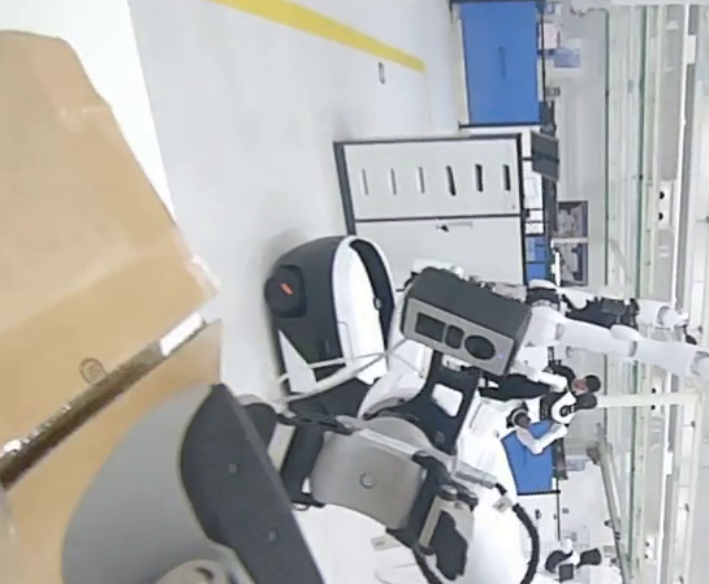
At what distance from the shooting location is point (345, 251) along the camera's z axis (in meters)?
2.32

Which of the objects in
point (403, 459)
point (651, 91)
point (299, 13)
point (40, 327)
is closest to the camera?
point (40, 327)

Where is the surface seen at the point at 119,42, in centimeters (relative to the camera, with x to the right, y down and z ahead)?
(-18.6, -20.2, 62.4)

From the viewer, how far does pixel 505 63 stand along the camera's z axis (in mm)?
5932

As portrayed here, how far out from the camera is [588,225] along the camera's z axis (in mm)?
7257

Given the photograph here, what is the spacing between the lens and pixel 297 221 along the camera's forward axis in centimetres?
266.8

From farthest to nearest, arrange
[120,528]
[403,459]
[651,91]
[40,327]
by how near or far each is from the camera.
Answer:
[651,91], [403,459], [40,327], [120,528]

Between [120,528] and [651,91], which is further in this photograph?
[651,91]

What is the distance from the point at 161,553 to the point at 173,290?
0.25m

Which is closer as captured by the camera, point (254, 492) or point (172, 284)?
point (254, 492)

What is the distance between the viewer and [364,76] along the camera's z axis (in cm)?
361.2

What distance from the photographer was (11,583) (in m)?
0.23

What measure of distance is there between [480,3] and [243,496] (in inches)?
252.70

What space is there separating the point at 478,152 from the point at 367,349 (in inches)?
47.45

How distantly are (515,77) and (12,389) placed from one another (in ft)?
20.50

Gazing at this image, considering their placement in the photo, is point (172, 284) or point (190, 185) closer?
point (172, 284)

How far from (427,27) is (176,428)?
17.790 feet

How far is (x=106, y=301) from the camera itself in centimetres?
28.8

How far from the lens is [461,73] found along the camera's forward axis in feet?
20.41

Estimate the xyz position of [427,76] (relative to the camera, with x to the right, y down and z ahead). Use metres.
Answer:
(0.560, -1.629, 5.060)

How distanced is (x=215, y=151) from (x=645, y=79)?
589.5 centimetres

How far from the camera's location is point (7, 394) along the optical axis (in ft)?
0.78

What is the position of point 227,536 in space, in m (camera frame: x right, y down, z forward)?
(-0.018, 0.035, 0.093)
